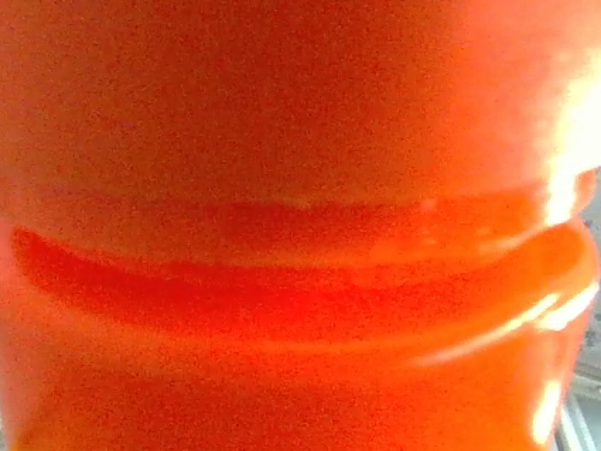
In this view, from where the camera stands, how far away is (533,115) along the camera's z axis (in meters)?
0.05

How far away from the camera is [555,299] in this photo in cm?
5.3

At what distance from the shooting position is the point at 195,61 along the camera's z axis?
0.133 ft

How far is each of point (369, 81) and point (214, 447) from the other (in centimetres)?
3.2

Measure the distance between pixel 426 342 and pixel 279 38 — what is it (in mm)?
27

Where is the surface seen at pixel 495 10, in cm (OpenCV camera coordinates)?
(1.4, -1.6, 4.2)

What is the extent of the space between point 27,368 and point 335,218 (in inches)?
1.22

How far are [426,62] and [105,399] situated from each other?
0.04 m

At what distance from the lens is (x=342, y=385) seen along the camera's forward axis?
0.04 metres

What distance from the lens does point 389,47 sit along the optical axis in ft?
0.14

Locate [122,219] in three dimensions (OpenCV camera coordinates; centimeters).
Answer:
(-1.5, 0.0, 4.6)

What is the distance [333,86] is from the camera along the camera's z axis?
42 millimetres

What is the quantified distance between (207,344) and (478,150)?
2.7 centimetres

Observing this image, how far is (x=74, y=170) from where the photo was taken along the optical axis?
1.77 inches

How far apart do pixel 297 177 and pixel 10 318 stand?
0.096 ft

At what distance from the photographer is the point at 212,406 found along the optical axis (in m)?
0.04

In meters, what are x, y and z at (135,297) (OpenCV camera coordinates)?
(-0.014, 0.006, 0.047)

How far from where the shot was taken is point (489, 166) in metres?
0.05
